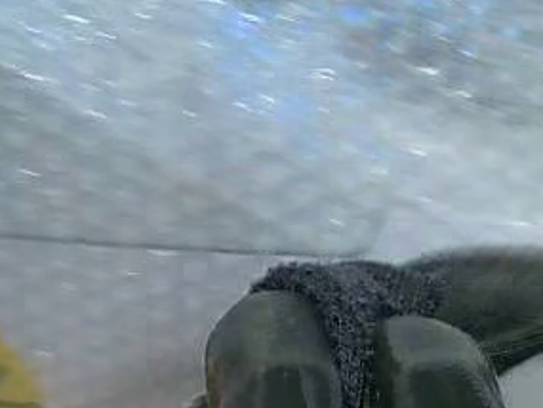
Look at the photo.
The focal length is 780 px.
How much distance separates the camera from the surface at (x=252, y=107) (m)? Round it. ~0.19m
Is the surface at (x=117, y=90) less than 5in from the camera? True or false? False
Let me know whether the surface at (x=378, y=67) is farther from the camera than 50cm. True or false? False
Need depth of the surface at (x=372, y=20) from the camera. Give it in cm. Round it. ~19cm
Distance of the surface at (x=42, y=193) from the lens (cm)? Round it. ~19cm
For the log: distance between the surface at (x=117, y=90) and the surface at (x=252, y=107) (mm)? ~32mm
